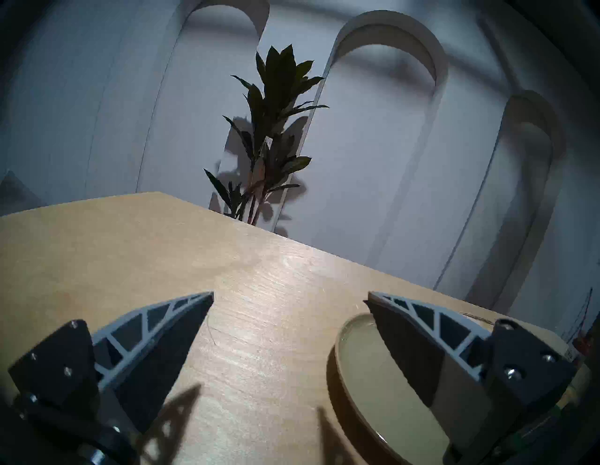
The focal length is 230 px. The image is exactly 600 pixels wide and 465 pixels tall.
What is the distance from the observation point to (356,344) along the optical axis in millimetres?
214

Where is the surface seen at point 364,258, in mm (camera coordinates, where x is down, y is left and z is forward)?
(220, -554, 1821)

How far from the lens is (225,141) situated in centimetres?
173.4

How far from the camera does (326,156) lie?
5.578ft

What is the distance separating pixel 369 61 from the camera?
4.994ft

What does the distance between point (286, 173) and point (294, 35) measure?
0.94 m

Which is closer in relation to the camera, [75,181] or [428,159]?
[428,159]

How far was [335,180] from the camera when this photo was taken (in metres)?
1.73

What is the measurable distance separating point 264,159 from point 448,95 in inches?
51.86

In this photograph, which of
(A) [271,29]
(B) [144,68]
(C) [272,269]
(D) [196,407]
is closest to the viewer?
(D) [196,407]

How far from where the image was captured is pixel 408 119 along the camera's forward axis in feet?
5.18

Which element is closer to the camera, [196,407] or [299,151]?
[196,407]

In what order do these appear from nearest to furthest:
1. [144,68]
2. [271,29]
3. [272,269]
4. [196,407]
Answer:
[196,407]
[272,269]
[271,29]
[144,68]

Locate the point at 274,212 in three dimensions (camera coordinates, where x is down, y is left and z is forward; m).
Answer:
(-0.131, 0.155, 1.657)

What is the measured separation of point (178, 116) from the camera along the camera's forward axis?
1.73 metres

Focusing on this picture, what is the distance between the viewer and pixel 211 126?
1.72 meters

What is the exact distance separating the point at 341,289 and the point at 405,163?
5.270 ft

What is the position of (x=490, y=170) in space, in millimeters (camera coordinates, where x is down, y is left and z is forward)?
(-479, -1550, 1585)

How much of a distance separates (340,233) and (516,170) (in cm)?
157.6

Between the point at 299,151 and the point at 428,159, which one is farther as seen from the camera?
the point at 299,151

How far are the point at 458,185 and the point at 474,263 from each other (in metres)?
0.75

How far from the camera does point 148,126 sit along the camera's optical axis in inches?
69.23

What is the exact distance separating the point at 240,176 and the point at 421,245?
1382mm
